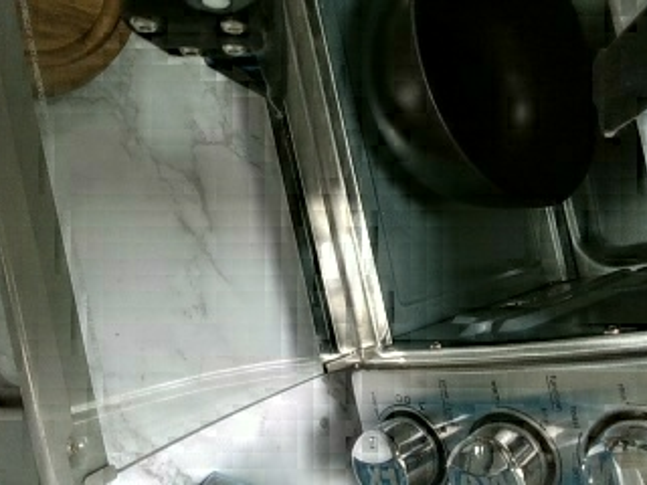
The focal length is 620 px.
line length the round plain black bowl located at column 492, row 95 to the point at column 383, row 120: 4.3 inches
distance camera to the round plain black bowl located at column 492, row 95: 15.8 inches
viewer distance to the point at column 383, row 120: 13.0 inches
